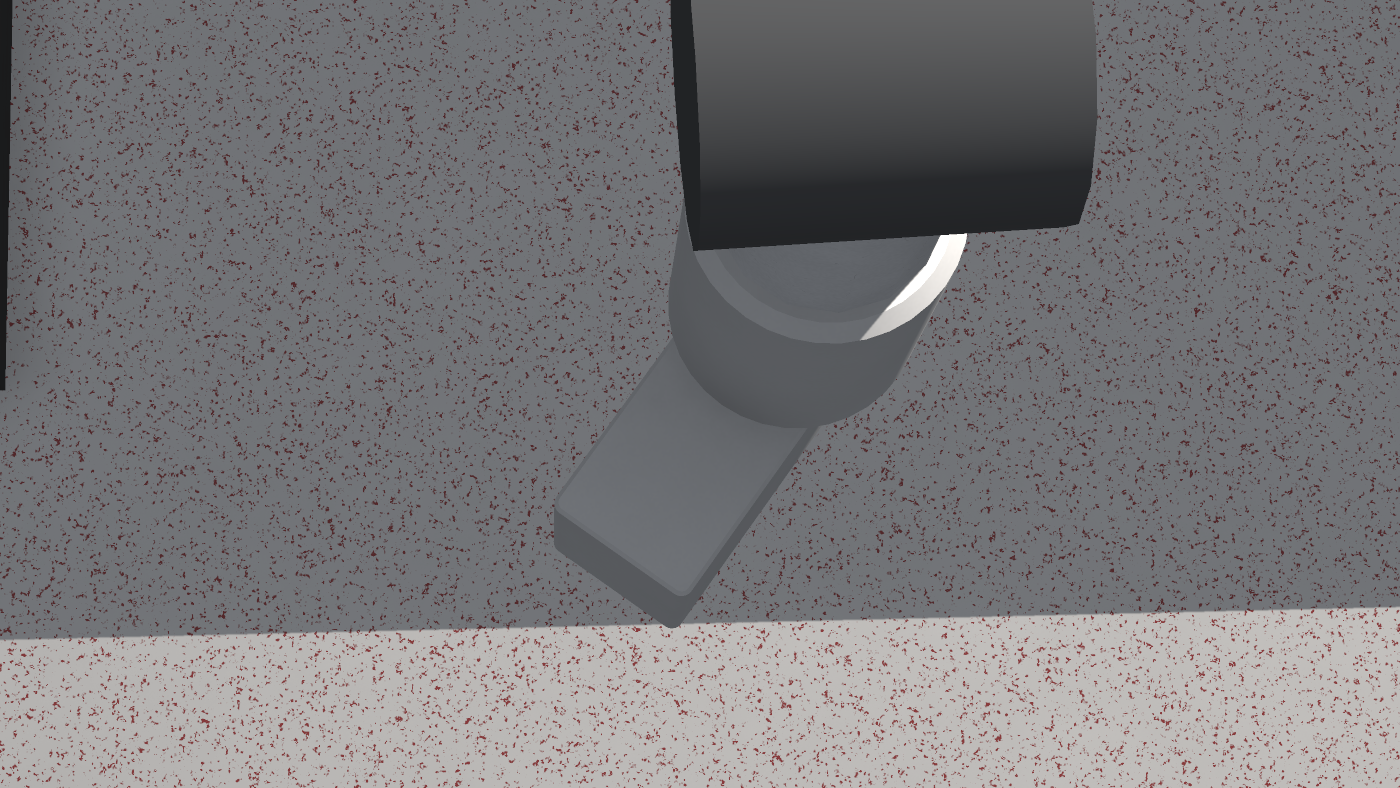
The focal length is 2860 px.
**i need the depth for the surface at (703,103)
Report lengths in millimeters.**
409mm.

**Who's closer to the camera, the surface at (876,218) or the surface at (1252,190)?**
The surface at (876,218).

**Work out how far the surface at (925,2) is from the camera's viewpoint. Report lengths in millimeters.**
411mm.

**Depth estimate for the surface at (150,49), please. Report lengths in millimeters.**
1600mm.

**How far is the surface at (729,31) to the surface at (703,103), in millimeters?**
11mm.

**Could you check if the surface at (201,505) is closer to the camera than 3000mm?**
Yes.

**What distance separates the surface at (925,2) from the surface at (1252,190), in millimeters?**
1238mm.

